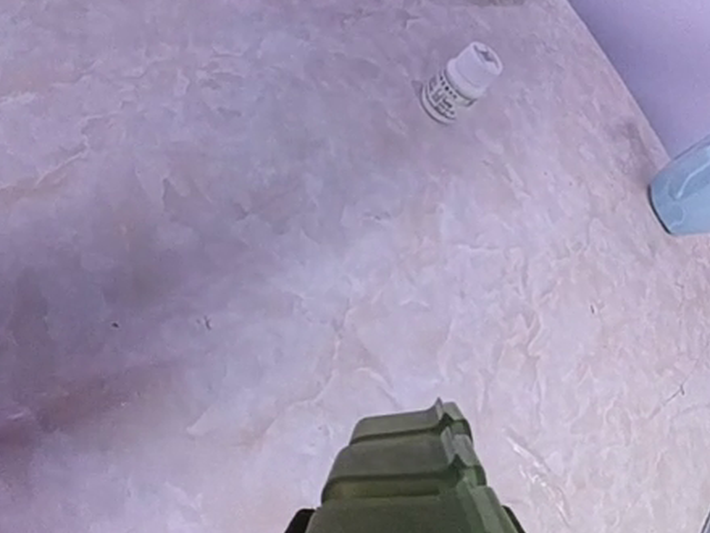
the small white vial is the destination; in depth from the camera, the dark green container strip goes farther
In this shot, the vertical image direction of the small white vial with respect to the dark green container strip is up.
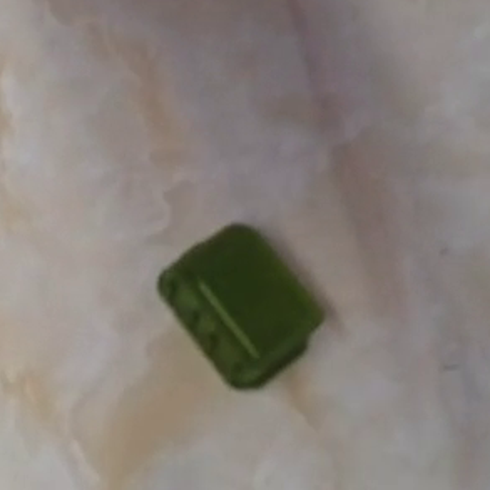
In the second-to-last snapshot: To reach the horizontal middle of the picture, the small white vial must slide left.
